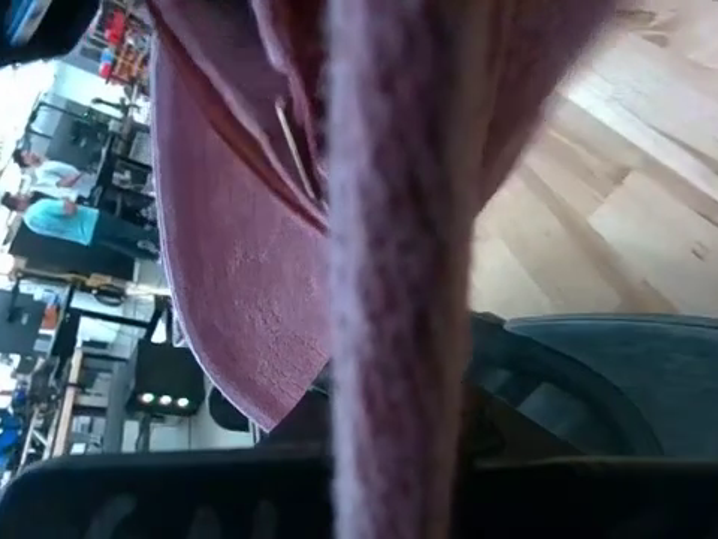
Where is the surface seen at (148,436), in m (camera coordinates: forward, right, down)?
(3.676, -1.613, 1.281)

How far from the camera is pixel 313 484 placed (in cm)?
3.5

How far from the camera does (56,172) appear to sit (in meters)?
4.63

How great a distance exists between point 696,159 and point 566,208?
6.8 cm

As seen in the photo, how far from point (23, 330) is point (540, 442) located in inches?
188.07

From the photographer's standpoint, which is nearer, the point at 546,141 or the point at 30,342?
the point at 546,141

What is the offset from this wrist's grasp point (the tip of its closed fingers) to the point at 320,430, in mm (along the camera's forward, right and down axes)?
(-44, -15, 2)

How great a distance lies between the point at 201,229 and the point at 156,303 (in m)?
4.95

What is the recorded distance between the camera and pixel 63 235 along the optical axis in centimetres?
458.0

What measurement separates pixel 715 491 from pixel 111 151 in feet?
18.41

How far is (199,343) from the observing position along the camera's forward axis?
6.85 inches

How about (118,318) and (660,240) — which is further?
(118,318)

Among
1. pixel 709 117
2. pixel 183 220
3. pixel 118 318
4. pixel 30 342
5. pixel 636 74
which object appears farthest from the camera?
pixel 118 318

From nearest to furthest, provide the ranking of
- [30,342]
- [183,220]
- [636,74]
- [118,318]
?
[183,220]
[636,74]
[30,342]
[118,318]

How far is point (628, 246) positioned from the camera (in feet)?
0.80

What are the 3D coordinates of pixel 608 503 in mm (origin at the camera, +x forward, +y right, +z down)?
(36, 19, 17)

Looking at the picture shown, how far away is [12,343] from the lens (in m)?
3.81

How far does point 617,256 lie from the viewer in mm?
248

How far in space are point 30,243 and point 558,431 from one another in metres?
5.28

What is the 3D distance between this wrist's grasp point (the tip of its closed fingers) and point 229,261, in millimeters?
86

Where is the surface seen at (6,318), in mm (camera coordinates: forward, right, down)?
(3919, -2893, 400)

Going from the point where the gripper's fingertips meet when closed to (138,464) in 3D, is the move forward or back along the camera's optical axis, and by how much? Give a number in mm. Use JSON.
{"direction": "back", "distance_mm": 73}

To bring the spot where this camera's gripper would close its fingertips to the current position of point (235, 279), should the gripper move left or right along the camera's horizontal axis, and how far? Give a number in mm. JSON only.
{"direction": "left", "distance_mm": 54}

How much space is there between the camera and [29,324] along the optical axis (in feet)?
13.05

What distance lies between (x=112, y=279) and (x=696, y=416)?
5.23 m

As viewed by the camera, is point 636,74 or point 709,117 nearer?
point 709,117

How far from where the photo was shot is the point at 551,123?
307 mm
